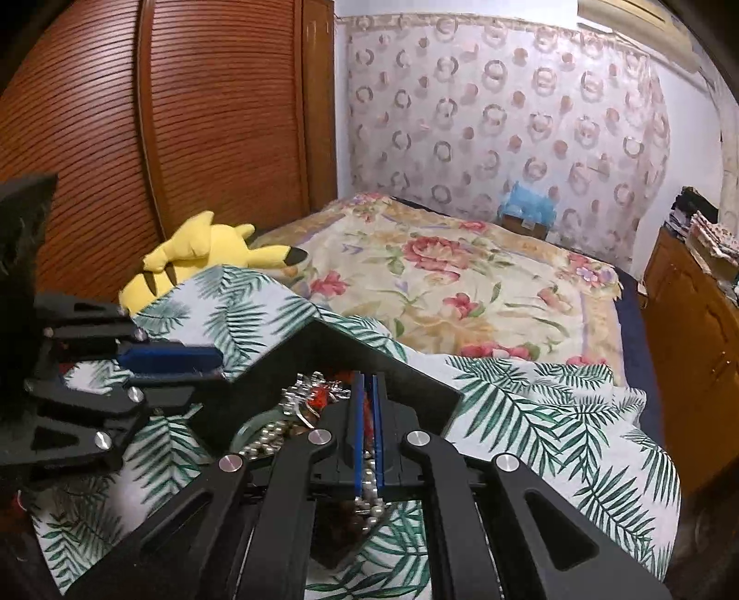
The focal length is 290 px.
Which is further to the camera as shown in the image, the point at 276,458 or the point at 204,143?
the point at 204,143

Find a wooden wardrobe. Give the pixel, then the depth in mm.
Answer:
[162, 116], 544 mm

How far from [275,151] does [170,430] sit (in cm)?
115.5

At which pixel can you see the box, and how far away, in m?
(351, 351), 0.202 m

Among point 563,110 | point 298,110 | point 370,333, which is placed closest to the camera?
point 370,333

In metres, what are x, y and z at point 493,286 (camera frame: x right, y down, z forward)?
(0.399, -0.081, 0.848)

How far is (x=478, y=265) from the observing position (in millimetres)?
945

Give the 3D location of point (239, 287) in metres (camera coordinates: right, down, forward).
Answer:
(-0.173, -0.032, 0.356)

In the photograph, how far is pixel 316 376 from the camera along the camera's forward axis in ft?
0.685

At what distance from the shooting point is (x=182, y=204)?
0.760m

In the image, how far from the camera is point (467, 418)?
0.673 feet

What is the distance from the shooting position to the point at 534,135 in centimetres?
129.9

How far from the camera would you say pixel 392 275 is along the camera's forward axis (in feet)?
2.895

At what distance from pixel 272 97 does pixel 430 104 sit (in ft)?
3.779

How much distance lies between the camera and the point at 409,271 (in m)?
0.903

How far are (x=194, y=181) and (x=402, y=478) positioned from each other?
3.427 feet

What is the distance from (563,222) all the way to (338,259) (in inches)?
60.11

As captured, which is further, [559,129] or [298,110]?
[559,129]

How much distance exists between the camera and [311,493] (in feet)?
0.214
